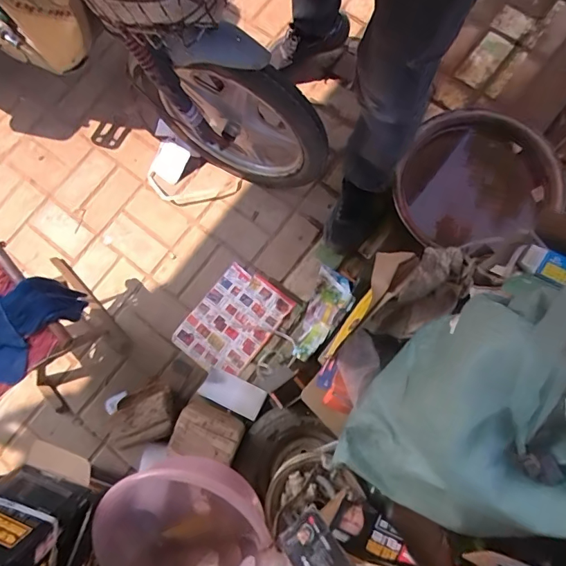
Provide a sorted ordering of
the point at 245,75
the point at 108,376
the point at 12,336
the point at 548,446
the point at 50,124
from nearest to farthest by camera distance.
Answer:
the point at 548,446 → the point at 245,75 → the point at 12,336 → the point at 108,376 → the point at 50,124

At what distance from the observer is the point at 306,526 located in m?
0.804

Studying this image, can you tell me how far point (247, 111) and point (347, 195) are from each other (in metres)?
0.344

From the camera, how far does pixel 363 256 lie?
3.810 ft

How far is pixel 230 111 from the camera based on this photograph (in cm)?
97.8

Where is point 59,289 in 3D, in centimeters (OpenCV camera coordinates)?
(-47.9, 1.4, 93.6)

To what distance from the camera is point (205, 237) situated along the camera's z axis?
1.195 meters

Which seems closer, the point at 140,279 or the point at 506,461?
the point at 506,461

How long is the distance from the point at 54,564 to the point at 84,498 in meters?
0.112

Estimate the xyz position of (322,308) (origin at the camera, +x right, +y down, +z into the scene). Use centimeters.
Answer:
(10.0, 6.6, 111.4)

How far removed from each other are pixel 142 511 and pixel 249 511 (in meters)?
0.266

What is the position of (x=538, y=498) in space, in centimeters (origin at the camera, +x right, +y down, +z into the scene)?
(34.8, 29.3, 59.3)

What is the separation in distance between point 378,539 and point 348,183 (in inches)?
31.16

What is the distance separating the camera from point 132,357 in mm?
1137

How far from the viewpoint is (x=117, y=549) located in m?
0.954

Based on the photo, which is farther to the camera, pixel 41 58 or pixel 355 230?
pixel 355 230

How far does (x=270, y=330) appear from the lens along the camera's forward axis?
44.52 inches

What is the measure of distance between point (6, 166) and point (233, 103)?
75.0cm

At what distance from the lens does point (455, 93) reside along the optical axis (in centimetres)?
122.9

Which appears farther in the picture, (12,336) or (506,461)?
(12,336)

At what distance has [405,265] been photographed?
36.91 inches

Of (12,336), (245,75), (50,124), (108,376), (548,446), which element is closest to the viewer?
(548,446)

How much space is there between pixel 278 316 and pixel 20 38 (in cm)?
84.8
